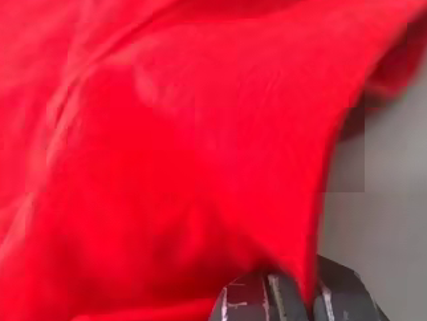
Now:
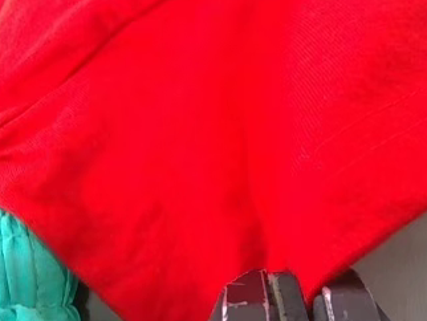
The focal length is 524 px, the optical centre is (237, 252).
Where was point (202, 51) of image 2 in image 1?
out of view
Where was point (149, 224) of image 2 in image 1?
out of view
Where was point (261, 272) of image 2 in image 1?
on the gripper
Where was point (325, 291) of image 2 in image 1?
on the gripper
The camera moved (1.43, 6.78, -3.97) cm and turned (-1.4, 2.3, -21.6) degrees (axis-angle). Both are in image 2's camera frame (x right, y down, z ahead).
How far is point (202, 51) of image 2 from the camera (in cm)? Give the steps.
Same point in image 1: out of view, so can't triangulate
Depth ≈ 12.7 cm
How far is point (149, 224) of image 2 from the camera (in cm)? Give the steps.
Same point in image 1: out of view, so can't triangulate
Depth ≈ 12.2 cm
